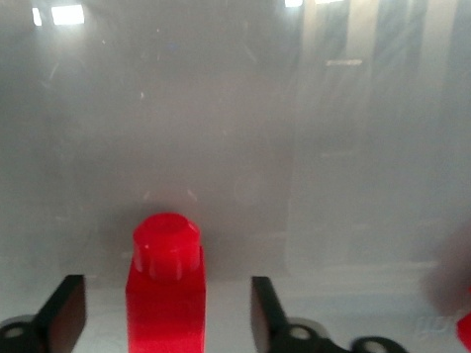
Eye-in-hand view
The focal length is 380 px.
the red block at pixel <166, 276> distance from viewpoint: 14.7 cm
